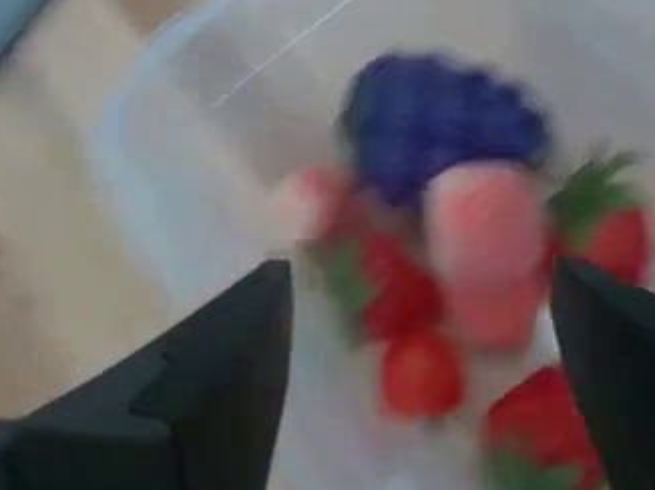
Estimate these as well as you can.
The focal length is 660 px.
Width-wise, the red strawberry near (424,376) comes in at 23 mm.
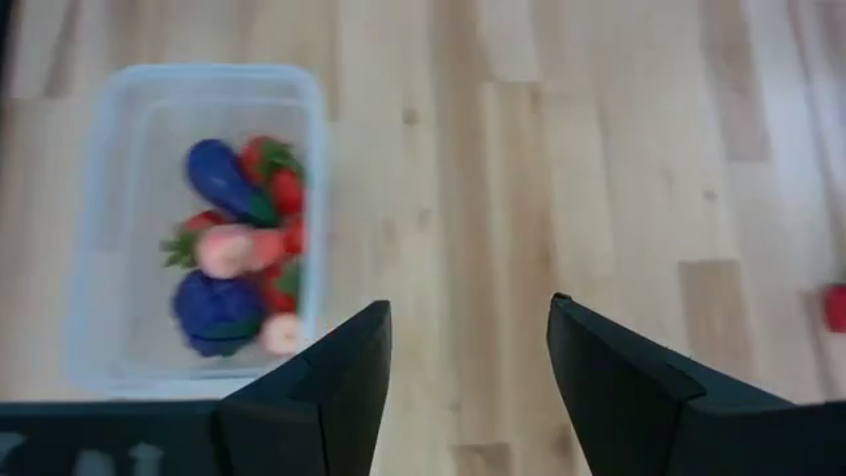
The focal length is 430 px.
Width-wise, the purple eggplant near (218,180) comes in at 27 mm.
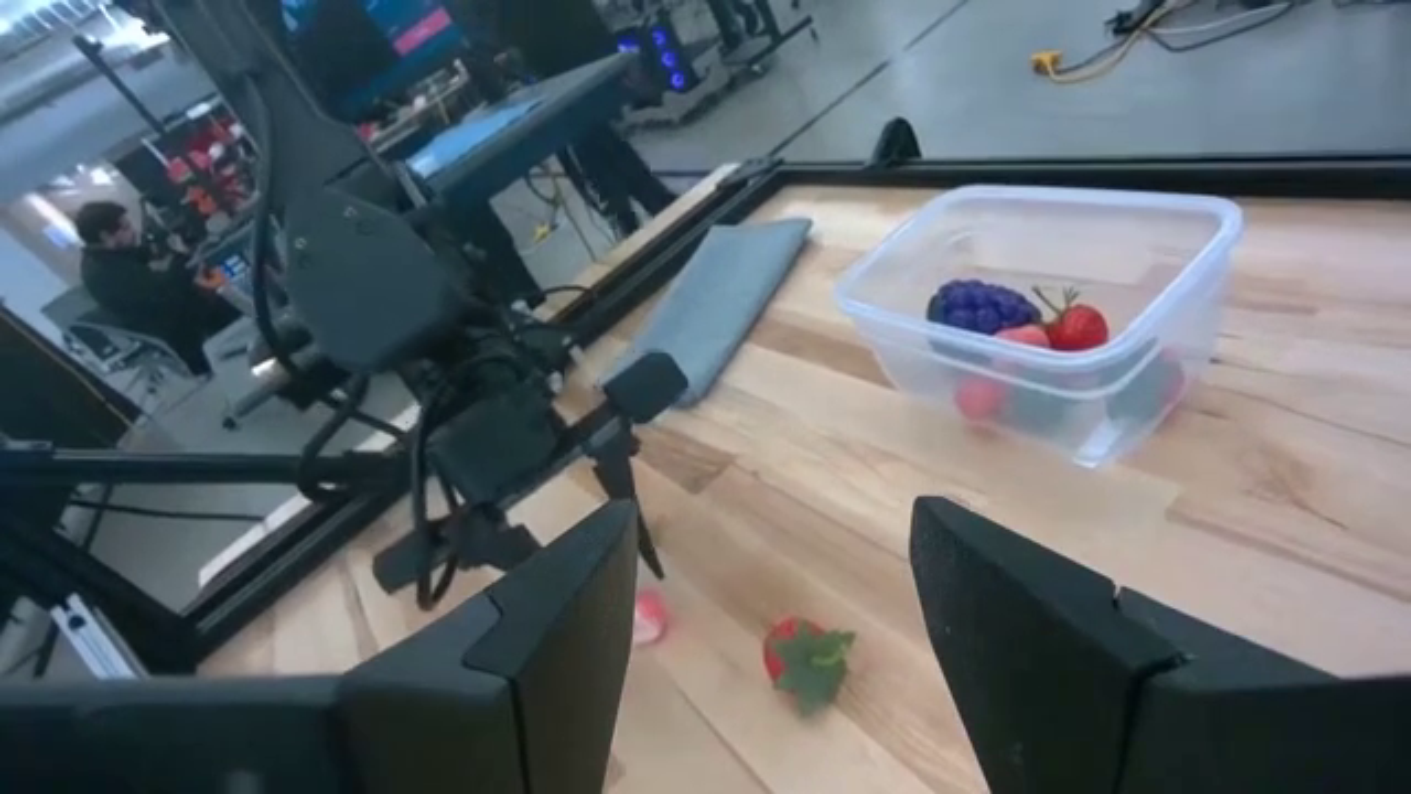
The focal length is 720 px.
Width-wise, the strawberry near (805,651) comes in at 37 mm.
